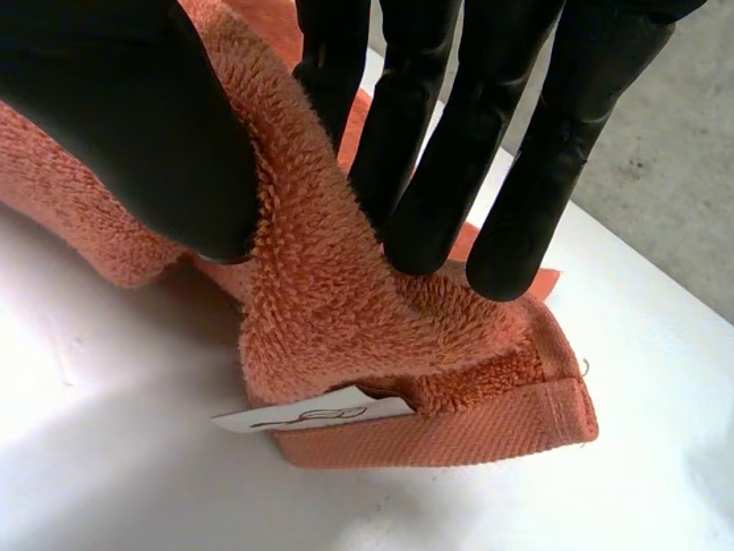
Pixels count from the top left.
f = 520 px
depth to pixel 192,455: 174 mm
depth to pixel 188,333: 211 mm
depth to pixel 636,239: 634 mm
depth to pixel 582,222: 611 mm
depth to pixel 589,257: 529 mm
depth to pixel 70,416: 164 mm
